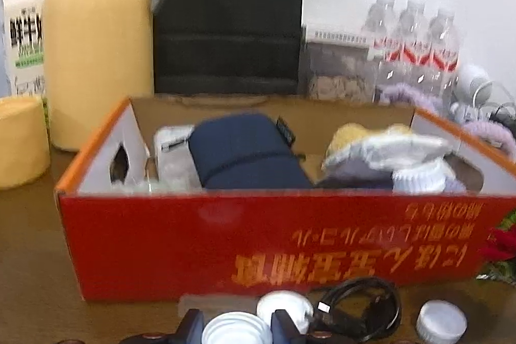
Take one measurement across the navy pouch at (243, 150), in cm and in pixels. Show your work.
Actual size ≈ 7.1 cm
Edges: (190, 152), (291, 150)
Size in pixels = √((291 - 190)² + (152 - 150)²) = 101 px
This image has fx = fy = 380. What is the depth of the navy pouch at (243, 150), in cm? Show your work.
Depth = focal length × actual size / size in pixels = 380 × 7.1 / 101 = 26.7 cm
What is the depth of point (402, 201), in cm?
19.0
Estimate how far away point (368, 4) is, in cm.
56.9
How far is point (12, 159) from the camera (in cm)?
32.6
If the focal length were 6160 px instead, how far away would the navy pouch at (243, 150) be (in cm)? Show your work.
Depth = focal length × actual size / size in pixels = 6160 × 7.1 / 101 = 433.0 cm
